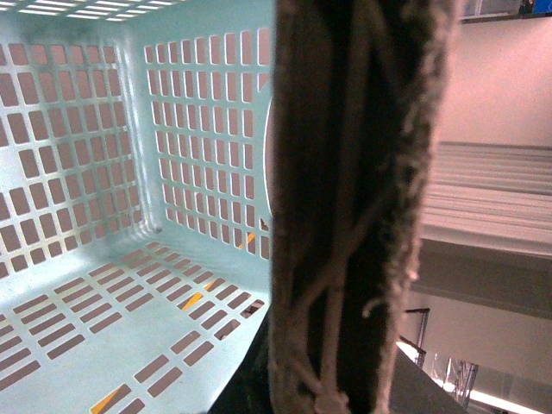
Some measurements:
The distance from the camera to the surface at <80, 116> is 10.9 in.
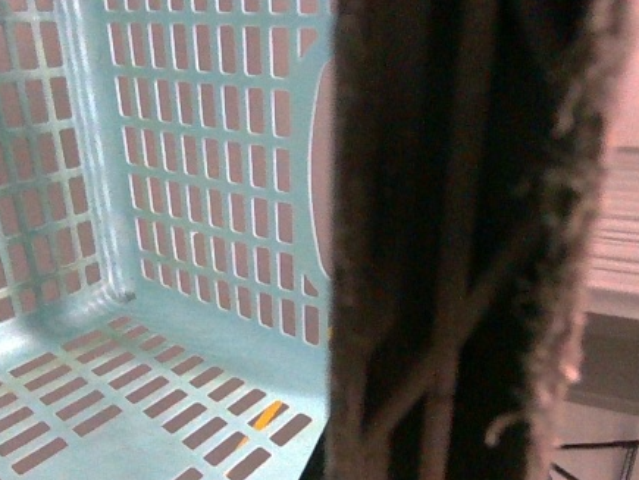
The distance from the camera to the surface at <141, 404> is 11.7 in.
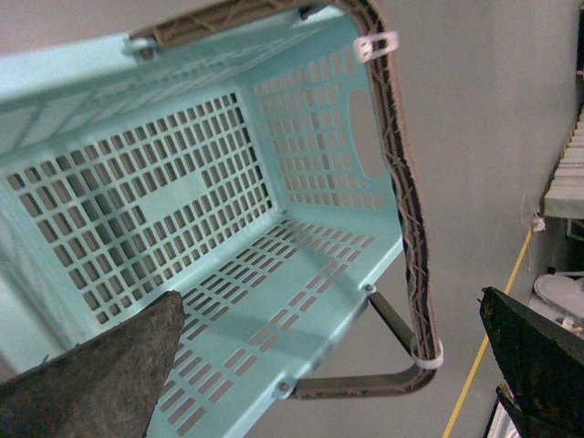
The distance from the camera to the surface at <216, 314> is 15.7 in.
